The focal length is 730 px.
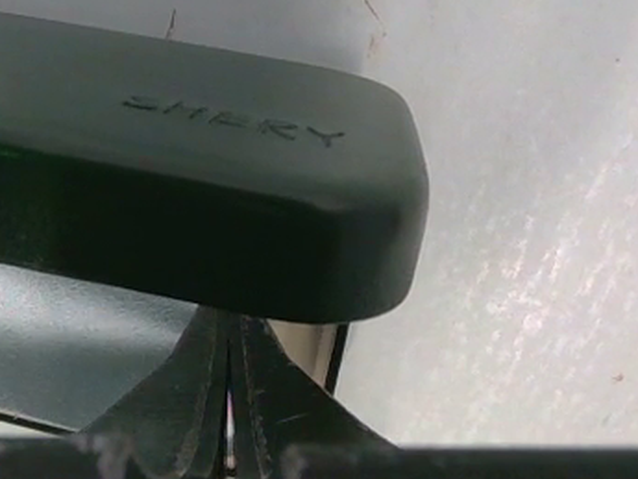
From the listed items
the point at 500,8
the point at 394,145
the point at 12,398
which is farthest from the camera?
the point at 12,398

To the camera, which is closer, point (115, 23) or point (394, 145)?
point (394, 145)

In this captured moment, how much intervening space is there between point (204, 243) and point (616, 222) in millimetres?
94

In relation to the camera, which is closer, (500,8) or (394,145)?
(394,145)

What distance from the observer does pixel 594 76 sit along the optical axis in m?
0.14

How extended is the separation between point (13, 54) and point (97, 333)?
0.216 ft

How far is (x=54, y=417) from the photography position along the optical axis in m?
0.17

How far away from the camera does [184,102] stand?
108mm

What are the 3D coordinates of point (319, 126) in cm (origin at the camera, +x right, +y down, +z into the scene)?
(0.0, -1.7, 10.9)

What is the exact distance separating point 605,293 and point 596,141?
0.100ft

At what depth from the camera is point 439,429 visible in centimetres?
16.0

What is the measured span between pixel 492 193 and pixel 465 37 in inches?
1.20

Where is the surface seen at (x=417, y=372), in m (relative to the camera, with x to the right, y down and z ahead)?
(0.020, 0.028, 0.157)

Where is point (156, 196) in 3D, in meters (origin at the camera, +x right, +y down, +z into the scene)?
(-0.019, -0.005, 0.084)

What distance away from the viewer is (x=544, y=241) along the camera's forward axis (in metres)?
0.15

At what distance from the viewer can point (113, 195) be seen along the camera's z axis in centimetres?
8.5

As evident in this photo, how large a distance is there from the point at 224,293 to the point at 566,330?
9.0 centimetres

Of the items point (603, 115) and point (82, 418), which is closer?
point (603, 115)

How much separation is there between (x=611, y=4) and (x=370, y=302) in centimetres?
8.4

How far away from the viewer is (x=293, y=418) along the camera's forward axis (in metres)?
0.09

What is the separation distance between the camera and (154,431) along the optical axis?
0.264 ft

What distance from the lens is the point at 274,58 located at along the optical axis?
141 millimetres

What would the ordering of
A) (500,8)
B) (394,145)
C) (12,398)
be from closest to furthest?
1. (394,145)
2. (500,8)
3. (12,398)
